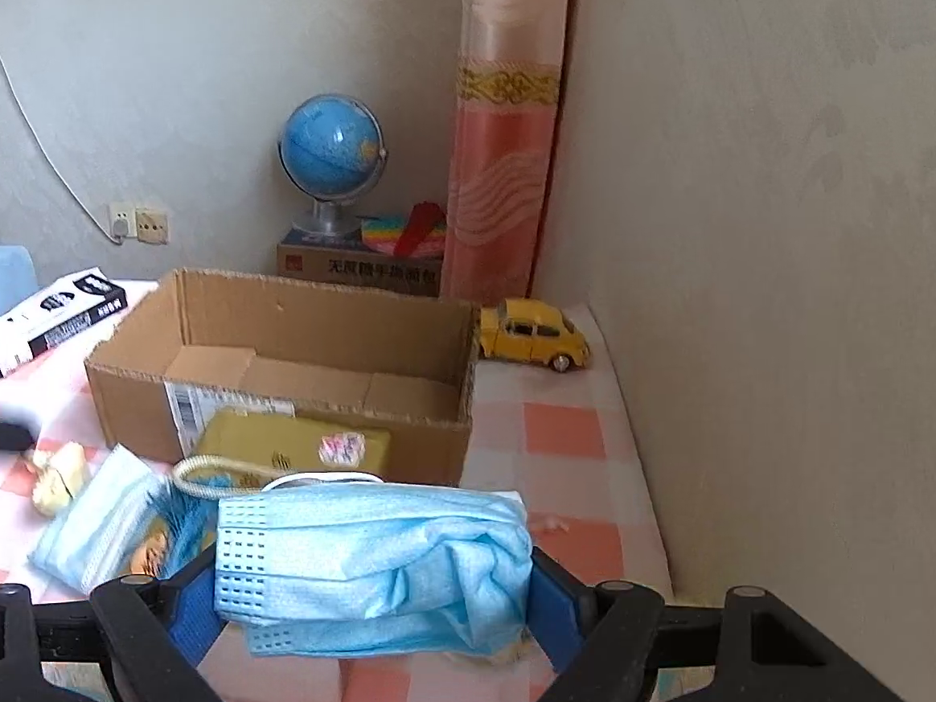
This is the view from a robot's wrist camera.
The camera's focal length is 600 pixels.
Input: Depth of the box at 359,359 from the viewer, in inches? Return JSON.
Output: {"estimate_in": 17.3}
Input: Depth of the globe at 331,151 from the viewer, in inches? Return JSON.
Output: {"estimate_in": 41.1}
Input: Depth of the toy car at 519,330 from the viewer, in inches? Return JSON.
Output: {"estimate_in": 18.3}
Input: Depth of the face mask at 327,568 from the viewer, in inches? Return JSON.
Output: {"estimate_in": 4.6}
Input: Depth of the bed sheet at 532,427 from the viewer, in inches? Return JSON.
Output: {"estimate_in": 16.2}
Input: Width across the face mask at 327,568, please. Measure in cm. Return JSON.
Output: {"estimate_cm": 3.7}
